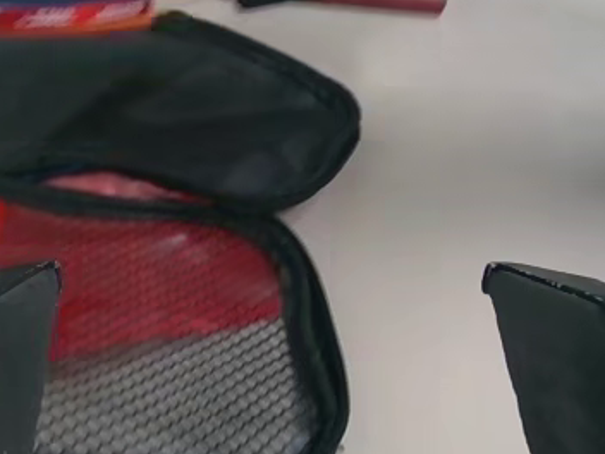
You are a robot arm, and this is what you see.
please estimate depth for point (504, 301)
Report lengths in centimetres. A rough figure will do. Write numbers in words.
Eleven centimetres
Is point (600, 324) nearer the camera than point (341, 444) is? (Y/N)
Y
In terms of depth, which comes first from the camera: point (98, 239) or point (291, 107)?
Point (98, 239)
